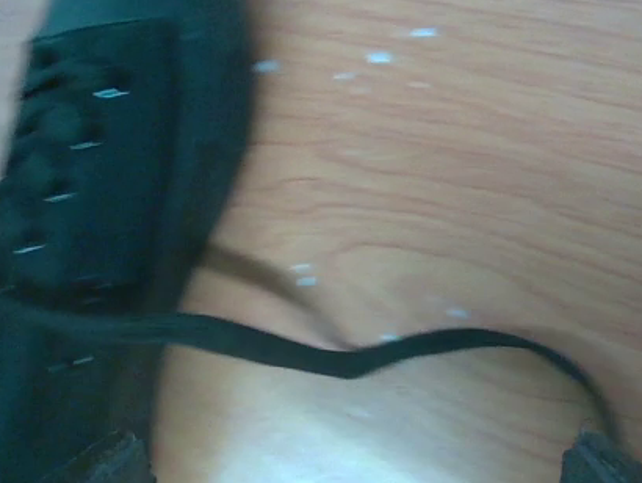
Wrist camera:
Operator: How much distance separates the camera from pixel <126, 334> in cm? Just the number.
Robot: 17.3
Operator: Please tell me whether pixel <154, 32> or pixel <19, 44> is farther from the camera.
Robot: pixel <19, 44>
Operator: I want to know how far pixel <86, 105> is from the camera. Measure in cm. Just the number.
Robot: 17.6
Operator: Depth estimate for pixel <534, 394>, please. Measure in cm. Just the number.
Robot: 15.3
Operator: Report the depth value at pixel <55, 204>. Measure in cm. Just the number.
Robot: 17.2
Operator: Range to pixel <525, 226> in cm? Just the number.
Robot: 16.2
